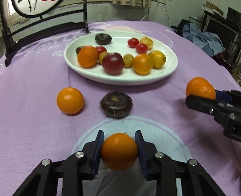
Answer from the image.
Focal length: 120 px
- camera-to-mandarin at pixel column 200, row 88 distance: 11.8 cm.
- the dark wrinkled fruit at pixel column 116, row 106–the mandarin at pixel column 200, row 88 distance: 11.0 cm.
- the dark wrinkled fruit at pixel column 116, row 106 camera range: 14.2 cm.
- less depth (the surface at column 77, row 91 vs the surface at column 42, row 20): The surface at column 77, row 91.
